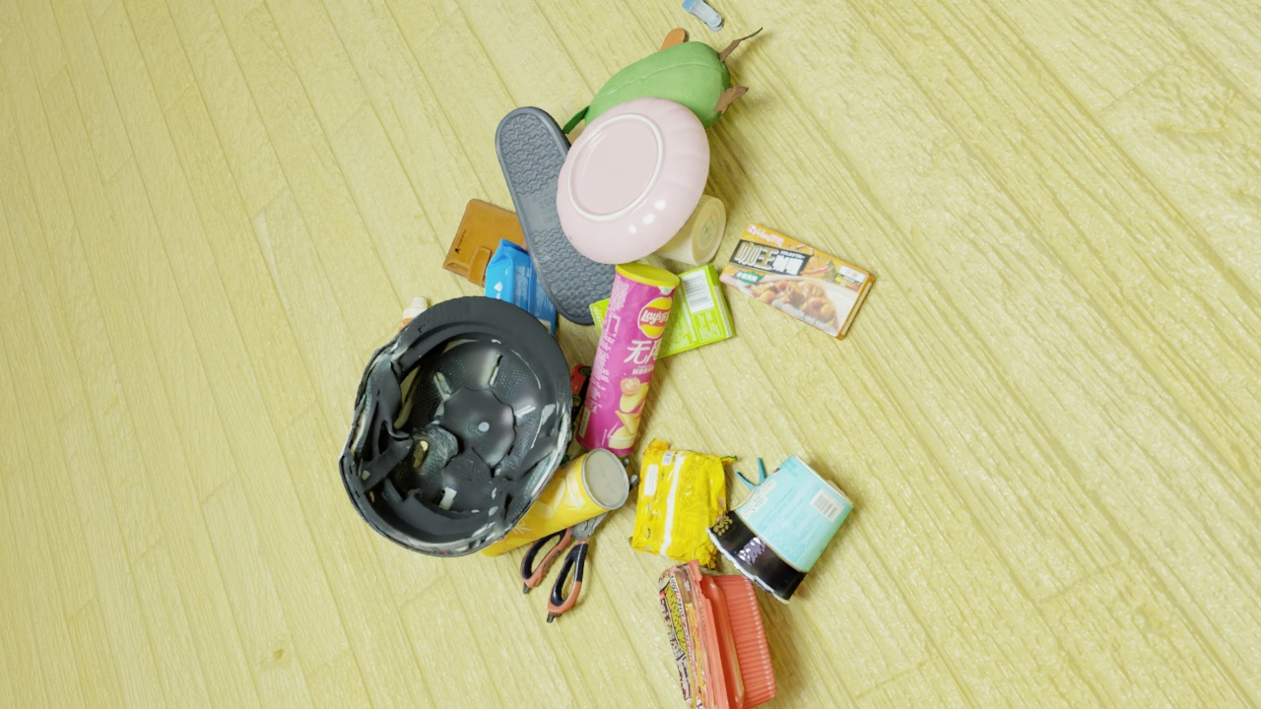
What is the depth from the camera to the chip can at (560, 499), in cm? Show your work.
Edges: (480, 552), (629, 493)
Actual size across the line of sight ≈ 18.4 cm
Size in pixels = √((629 - 480)² + (552 - 493)²) = 160 px
Focal length ≈ 900 px
Distance from the camera = focal length · actual size / size in pixels = 900 · 18.4 / 160 = 103.5 cm
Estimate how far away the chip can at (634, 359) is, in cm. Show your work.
Edges: (650, 265), (603, 449)
Actual size across the line of sight ≈ 21.2 cm
Size in pixels = √((650 - 603)² + (449 - 265)²) = 190 px
Distance from the camera = focal length · actual size / size in pixels = 900 · 21.2 / 190 = 100.4 cm
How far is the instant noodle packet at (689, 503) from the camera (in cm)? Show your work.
Edges: (694, 451), (672, 560)
Actual size across the line of sight ≈ 12.2 cm
Size in pixels = √((694 - 672)² + (560 - 451)²) = 111 px
Distance from the camera = focal length · actual size / size in pixels = 900 · 12.2 / 111 = 98.9 cm
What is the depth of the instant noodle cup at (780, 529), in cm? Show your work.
Edges: (811, 467), (738, 570)
Actual size across the line of sight ≈ 12.7 cm
Size in pixels = √((811 - 738)² + (570 - 467)²) = 126 px
Distance from the camera = focal length · actual size / size in pixels = 900 · 12.7 / 126 = 90.7 cm
